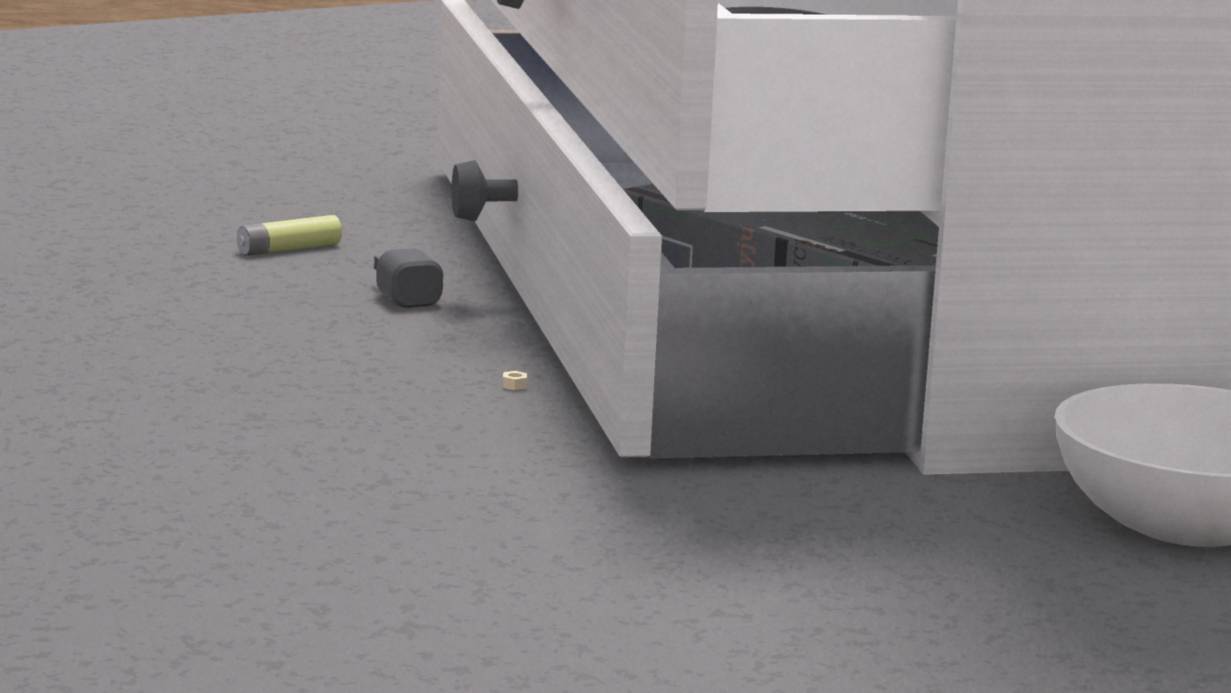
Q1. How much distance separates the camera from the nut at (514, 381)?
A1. The range from the camera to the nut at (514, 381) is 1.19 metres.

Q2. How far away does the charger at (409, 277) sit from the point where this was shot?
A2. The charger at (409, 277) lies at roughly 1.30 metres from the camera.

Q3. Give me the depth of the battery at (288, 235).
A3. The distance from the camera to the battery at (288, 235) is 1.38 metres.

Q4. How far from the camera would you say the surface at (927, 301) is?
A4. From where the picture was taken, the surface at (927, 301) is about 1.11 metres away.

